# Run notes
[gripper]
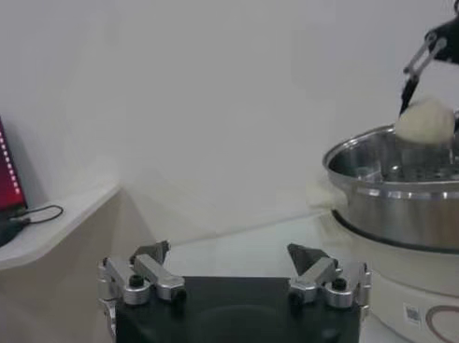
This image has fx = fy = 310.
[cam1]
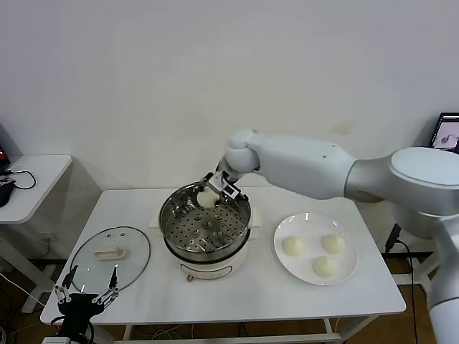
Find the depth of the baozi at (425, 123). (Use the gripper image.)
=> It's 405 millimetres away.
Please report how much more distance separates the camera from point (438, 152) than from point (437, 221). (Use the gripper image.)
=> By about 198 millimetres.
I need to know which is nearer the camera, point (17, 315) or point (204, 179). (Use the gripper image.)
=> Going with point (204, 179).
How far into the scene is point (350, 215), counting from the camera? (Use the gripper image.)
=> I'd estimate 379 millimetres.
